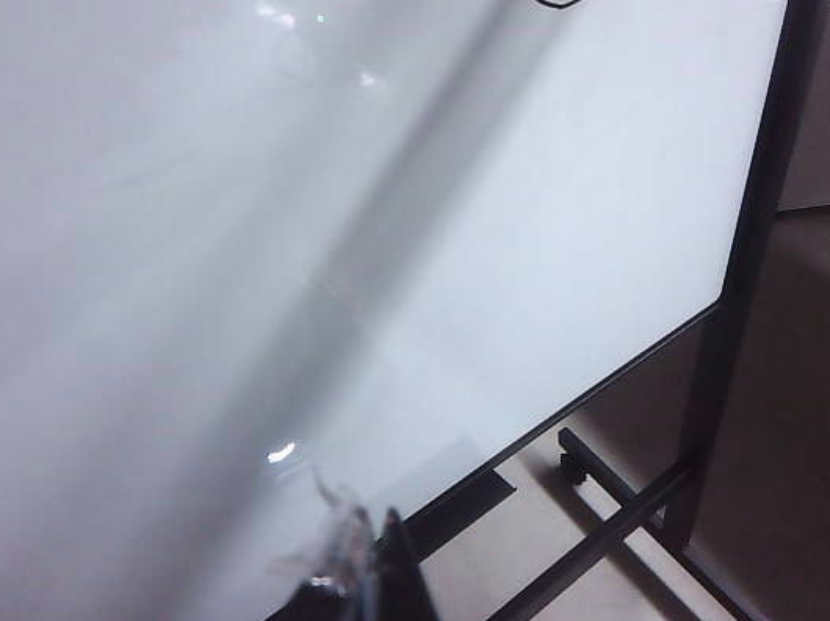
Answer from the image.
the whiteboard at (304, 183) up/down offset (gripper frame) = 67 mm down
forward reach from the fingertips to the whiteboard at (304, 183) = 272 mm
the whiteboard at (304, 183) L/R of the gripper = left
